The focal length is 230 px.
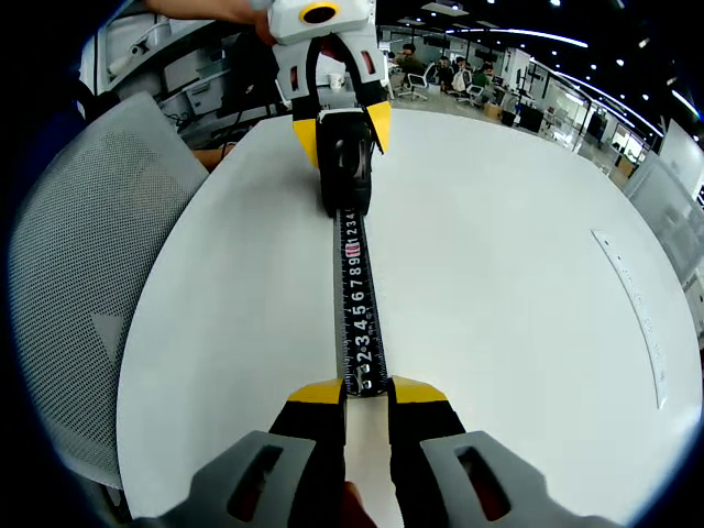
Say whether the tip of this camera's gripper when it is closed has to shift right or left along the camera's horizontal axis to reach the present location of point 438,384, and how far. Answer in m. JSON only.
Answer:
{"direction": "right", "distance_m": 0.042}

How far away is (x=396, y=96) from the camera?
3.468m

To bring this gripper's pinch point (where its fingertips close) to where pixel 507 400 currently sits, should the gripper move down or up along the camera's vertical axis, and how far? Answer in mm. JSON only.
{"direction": "down", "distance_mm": 22}

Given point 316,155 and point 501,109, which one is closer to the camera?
point 316,155

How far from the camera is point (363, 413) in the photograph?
4.46 inches

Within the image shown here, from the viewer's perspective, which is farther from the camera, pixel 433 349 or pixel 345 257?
pixel 345 257

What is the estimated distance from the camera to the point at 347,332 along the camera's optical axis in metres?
0.132

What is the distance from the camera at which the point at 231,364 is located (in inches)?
5.02

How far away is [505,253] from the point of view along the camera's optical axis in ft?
0.608

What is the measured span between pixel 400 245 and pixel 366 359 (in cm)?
10.1

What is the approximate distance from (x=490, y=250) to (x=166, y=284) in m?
0.302

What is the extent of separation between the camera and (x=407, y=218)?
8.27 inches

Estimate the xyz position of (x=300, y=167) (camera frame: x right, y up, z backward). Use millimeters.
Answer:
(-78, 133, -276)

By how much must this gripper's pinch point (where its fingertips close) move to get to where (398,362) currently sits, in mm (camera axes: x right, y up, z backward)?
(18, 6, -7)

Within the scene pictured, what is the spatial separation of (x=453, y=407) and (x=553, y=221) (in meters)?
0.264

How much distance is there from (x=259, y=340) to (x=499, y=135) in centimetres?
59.9

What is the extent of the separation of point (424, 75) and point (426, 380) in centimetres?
481.2

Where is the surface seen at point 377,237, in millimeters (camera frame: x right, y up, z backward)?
(14, 28, -195)

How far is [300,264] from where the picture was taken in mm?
177

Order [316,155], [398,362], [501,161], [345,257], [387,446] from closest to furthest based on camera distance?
1. [387,446]
2. [398,362]
3. [345,257]
4. [316,155]
5. [501,161]

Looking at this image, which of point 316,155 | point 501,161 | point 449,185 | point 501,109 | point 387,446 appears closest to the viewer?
point 387,446

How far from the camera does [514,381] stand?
0.388 ft

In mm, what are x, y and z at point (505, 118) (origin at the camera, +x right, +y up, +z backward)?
(2620, 2767, -2976)

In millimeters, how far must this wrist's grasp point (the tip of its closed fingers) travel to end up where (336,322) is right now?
41

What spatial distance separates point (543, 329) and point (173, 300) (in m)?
0.309

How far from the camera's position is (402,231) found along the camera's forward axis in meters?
0.199
